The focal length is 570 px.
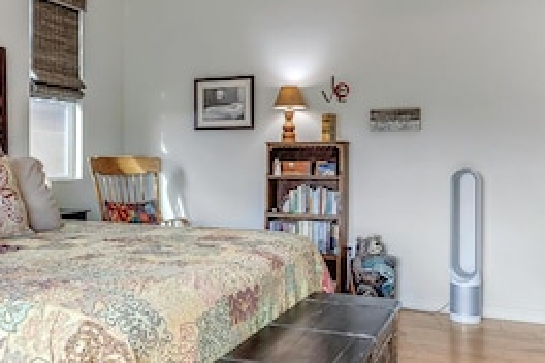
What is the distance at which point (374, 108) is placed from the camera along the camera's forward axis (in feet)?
13.8

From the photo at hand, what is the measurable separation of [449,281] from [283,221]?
4.04 feet

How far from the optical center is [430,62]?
407 cm

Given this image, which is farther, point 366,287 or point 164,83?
point 164,83

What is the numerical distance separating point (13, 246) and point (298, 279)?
1196 mm

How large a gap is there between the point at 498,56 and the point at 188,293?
311 centimetres

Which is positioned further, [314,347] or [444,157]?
[444,157]

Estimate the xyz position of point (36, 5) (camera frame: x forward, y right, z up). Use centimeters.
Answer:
(386, -168, 124)

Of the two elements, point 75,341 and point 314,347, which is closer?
point 75,341

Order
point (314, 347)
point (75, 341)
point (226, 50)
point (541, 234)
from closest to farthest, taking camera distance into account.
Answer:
point (75, 341)
point (314, 347)
point (541, 234)
point (226, 50)

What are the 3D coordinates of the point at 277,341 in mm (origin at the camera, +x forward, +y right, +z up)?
(1779, 8, -499)

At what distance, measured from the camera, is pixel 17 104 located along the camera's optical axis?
375 centimetres

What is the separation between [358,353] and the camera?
1683mm

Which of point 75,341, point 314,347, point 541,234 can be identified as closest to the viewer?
point 75,341

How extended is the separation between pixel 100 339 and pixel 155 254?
0.89 m

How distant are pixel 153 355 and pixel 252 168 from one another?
325cm

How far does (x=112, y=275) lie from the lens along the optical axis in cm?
170

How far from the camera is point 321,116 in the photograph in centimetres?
435

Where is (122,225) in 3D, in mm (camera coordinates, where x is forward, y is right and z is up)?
(3095, -843, -247)

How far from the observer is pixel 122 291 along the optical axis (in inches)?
58.3

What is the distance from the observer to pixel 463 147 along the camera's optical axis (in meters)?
4.01

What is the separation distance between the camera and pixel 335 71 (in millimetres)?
4306

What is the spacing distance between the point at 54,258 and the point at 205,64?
2952 mm
